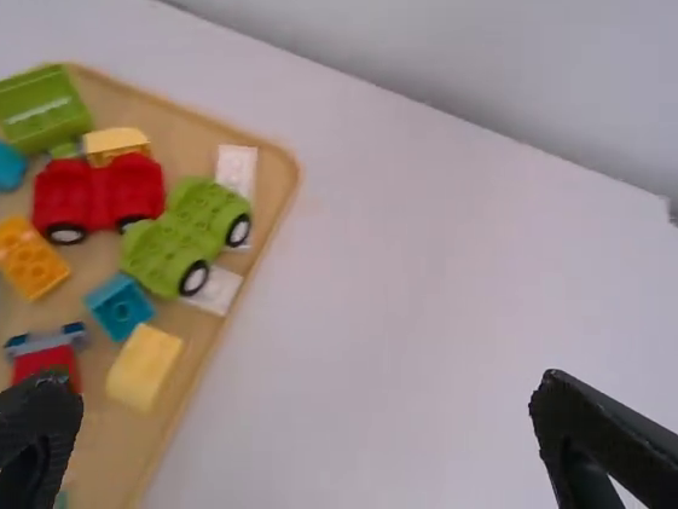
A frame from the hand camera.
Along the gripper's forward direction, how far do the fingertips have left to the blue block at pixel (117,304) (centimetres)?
Around 19 centimetres forward.
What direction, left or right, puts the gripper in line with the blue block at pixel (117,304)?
Left, no doubt.
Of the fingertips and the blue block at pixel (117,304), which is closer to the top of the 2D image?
The blue block at pixel (117,304) is closer to the top edge than the fingertips.
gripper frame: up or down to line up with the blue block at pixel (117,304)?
You'd move down.
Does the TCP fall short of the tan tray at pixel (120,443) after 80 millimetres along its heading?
yes
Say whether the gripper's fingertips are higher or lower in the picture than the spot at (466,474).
In the picture, the gripper's fingertips appear higher than the spot at (466,474).
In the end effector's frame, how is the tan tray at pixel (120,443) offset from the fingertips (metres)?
The gripper should go 0.11 metres to the left, 0.18 metres down and 0.13 metres forward.
